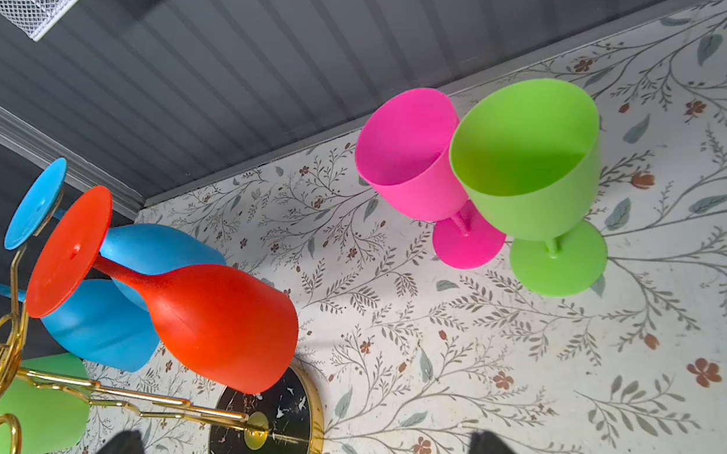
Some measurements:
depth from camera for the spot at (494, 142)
Its depth is about 11.9 inches.
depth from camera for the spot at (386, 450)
Its depth is about 14.9 inches.
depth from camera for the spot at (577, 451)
Its depth is about 12.5 inches.
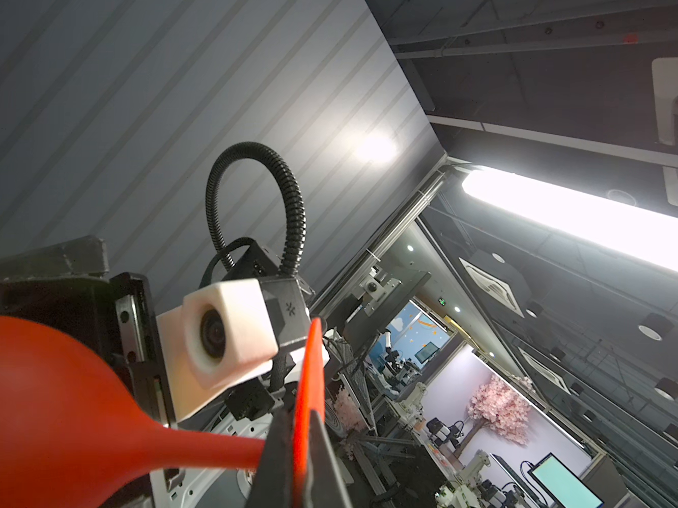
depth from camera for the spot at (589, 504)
Its depth is about 101.9 inches.
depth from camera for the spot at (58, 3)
Its depth is about 16.8 inches.
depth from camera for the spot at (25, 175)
Its depth is about 18.9 inches.
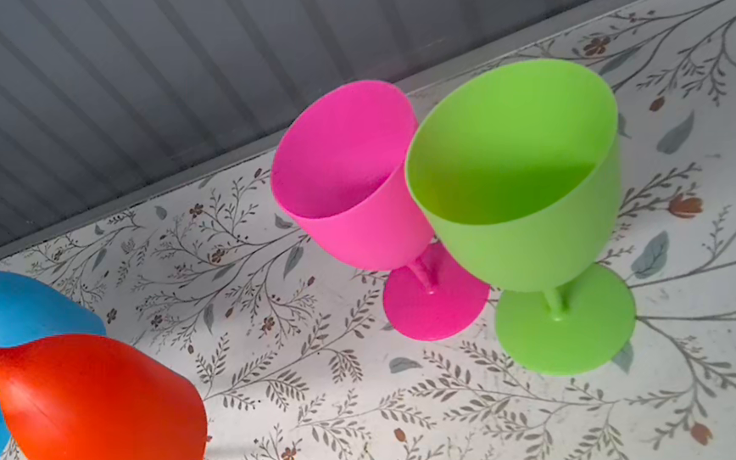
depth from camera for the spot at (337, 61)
Its depth is about 23.3 inches.
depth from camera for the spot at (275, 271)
Its depth is about 20.7 inches.
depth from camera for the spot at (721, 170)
Its depth is about 16.9 inches.
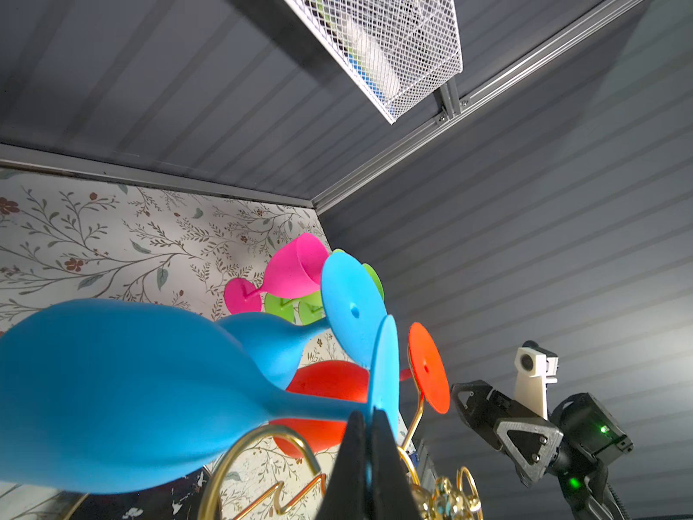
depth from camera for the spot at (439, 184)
Its depth is about 30.2 inches.
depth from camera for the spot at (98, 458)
Its depth is about 4.3 inches.
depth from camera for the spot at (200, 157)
Its depth is about 20.5 inches.
